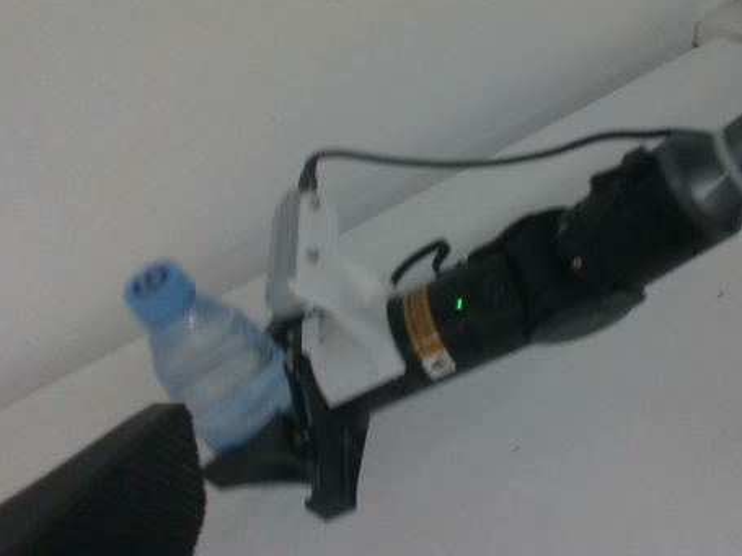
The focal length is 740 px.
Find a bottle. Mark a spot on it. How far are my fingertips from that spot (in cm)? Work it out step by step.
Where the fingertips would meet: at (487, 443), depth ≈ 11.9 cm
Bottle: at (214, 361), depth ≈ 37.3 cm
Ahead = object depth - fingertip depth = 37.3 - 11.9 = 25.4 cm
Right of the fingertips ≈ -13.0 cm
Down from the fingertips ≈ 2.0 cm
Distance = sqrt(ahead^2 + right^2 + down^2) = sqrt(25.4^2 + (-13.0)^2 + 2.0^2) = 28.6 cm
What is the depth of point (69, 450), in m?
0.540
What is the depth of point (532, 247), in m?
0.376
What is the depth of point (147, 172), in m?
0.616
